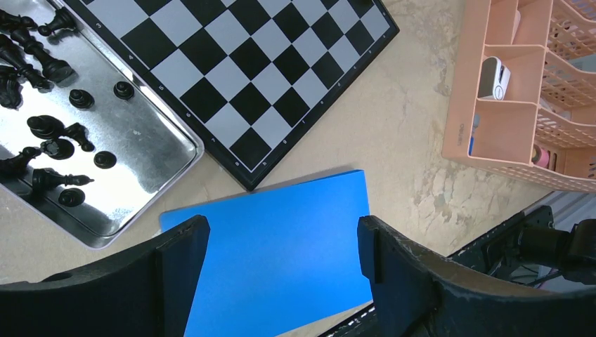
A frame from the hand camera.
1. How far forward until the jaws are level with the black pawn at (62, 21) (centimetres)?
16.1 cm
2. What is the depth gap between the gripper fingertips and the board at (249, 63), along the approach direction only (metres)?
0.198 m
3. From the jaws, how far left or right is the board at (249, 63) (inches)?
left: 1.8 in
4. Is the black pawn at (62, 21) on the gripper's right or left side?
left
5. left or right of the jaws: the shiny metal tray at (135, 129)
left
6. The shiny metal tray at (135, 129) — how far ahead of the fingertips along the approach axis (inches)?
5.0 in
